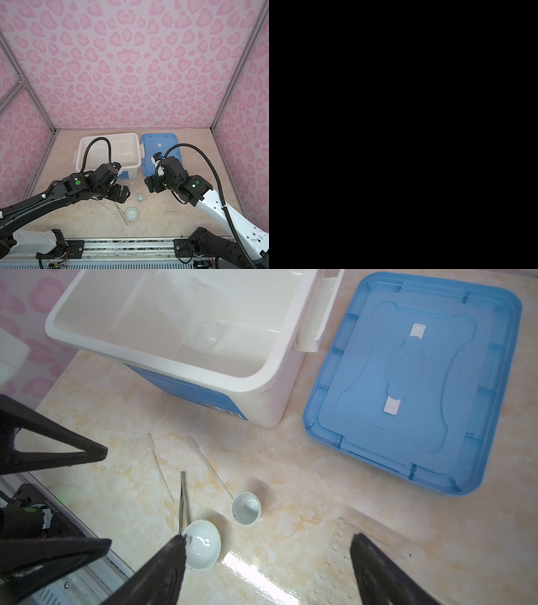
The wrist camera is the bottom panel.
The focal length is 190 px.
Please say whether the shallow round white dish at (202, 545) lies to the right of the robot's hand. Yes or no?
No.
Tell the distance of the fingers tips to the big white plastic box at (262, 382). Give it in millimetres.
113 mm.
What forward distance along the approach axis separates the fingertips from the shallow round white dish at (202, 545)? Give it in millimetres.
131 mm.
